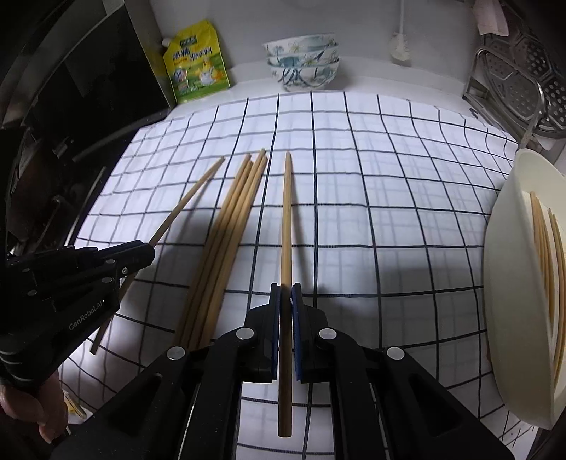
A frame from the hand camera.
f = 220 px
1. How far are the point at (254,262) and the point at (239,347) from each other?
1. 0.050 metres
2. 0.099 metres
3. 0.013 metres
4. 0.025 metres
2. 0.099 metres
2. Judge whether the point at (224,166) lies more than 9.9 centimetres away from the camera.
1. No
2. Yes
2. Yes
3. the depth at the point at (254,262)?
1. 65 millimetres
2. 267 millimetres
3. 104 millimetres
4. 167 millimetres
4. 167 millimetres
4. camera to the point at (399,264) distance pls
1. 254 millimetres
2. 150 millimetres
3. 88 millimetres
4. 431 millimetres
2. 150 millimetres
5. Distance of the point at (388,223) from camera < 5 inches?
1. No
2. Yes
1. No
